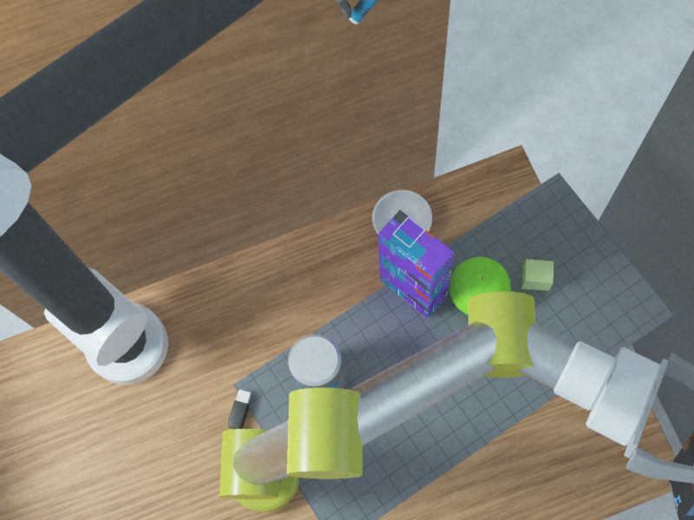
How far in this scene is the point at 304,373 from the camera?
3.936 feet

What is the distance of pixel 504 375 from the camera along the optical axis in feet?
3.322

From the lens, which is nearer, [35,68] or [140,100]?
[35,68]

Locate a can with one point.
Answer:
[317, 363]

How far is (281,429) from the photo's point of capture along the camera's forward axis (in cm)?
95.9

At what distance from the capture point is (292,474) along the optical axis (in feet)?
2.921

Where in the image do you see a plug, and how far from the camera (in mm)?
(239, 410), 1293 mm

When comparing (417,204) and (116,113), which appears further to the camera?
(116,113)

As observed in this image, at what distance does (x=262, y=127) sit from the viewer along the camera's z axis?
1.692m

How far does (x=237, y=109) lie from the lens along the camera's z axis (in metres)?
1.603

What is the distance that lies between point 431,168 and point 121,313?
1.127m

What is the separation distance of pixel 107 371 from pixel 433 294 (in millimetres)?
450

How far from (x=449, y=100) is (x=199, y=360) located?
117.1 cm

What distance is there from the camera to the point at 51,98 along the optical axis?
32.18 inches

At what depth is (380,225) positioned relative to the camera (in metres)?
1.375

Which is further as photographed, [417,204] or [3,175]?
[417,204]

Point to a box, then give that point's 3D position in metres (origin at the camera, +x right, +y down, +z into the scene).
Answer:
[415, 263], at (0.082, 0.005, 1.167)

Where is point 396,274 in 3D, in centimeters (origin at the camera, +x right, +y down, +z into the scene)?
(6.5, 1.9, 126.8)

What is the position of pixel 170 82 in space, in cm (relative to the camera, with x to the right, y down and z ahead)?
(-26.5, -26.7, 145.6)

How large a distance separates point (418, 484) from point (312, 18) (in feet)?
2.270

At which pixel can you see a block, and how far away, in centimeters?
(538,275), 131.4 centimeters
